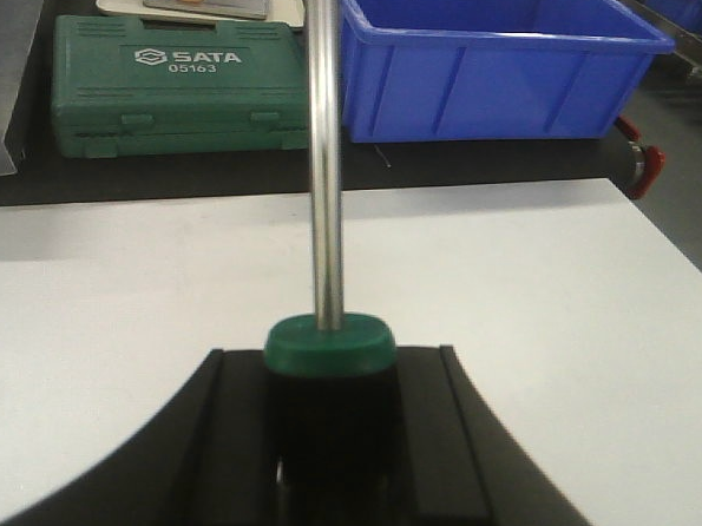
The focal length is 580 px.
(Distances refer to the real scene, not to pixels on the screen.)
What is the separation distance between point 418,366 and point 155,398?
1.598 ft

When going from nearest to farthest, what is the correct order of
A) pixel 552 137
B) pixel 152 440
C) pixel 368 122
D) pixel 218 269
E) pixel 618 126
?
1. pixel 152 440
2. pixel 218 269
3. pixel 368 122
4. pixel 552 137
5. pixel 618 126

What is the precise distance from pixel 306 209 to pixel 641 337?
0.435 metres

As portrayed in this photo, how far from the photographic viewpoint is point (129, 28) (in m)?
0.814

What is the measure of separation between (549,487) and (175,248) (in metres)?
0.653

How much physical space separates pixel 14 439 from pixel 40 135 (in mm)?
383

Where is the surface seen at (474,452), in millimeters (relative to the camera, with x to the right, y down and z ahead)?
(17, 26, 83)

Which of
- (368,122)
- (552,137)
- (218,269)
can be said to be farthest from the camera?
(552,137)

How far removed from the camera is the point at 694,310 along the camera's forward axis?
0.760 meters

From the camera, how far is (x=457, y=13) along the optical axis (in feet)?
3.522

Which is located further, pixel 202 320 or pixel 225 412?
pixel 202 320

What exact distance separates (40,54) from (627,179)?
908 millimetres

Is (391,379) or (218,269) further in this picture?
(218,269)

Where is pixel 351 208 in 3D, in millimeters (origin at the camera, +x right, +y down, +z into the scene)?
(1, -75, 794)

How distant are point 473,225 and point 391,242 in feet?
0.431

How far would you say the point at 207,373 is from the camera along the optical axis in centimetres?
10.1

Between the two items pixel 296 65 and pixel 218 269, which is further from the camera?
pixel 296 65

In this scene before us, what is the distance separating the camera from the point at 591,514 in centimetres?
53.5

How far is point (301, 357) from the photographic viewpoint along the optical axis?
0.344 feet

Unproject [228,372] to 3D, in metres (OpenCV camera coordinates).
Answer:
(-0.022, 0.019, 0.104)

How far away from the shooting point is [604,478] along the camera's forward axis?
22.20 inches

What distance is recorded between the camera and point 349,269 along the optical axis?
70.3 cm

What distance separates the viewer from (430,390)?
10.0 cm
